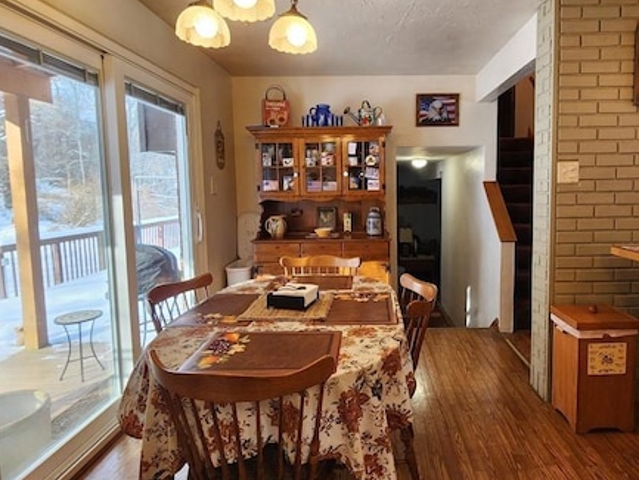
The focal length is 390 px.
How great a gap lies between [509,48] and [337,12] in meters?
1.39

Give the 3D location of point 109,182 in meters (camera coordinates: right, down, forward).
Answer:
(-1.11, -0.32, 2.30)

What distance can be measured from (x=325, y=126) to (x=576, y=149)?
2.18m

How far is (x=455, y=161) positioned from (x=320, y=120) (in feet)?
7.49

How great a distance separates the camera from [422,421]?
2.23 metres

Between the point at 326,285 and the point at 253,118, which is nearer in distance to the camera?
the point at 326,285

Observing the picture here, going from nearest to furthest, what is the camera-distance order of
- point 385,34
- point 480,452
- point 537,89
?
point 480,452 < point 537,89 < point 385,34

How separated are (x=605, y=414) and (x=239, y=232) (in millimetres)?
3402

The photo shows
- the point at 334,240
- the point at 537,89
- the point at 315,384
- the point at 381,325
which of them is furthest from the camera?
the point at 334,240

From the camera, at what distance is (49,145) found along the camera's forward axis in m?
1.99

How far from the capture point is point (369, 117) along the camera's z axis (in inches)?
145

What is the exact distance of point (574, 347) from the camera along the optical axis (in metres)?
1.95

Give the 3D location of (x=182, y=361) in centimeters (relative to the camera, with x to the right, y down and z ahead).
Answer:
(-43, 39, 138)

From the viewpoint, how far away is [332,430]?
122cm

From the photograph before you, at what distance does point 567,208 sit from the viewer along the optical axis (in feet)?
7.14

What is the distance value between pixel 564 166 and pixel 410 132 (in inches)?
76.7

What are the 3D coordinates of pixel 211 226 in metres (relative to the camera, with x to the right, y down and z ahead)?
(-0.90, -0.13, 3.57)

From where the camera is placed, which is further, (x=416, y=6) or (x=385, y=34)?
(x=385, y=34)

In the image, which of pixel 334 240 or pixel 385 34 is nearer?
pixel 385 34

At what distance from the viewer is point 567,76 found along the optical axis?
207cm

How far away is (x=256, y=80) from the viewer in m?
4.02

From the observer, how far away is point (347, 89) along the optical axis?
12.8 feet

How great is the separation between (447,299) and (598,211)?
168 inches
